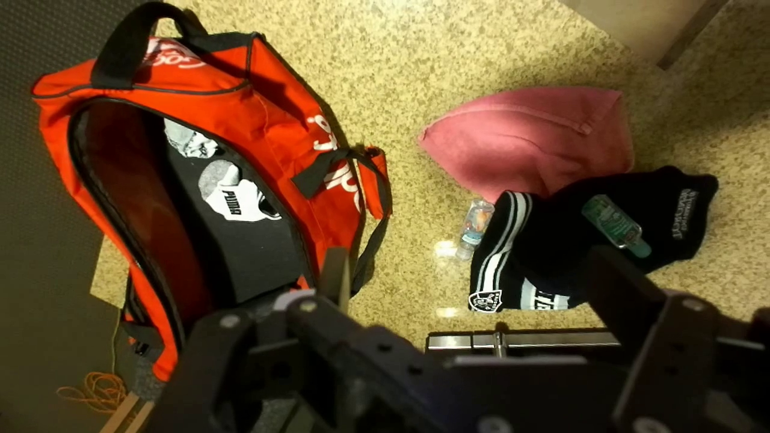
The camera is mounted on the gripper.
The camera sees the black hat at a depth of 622 millimetres.
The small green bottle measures 40 millimetres across.
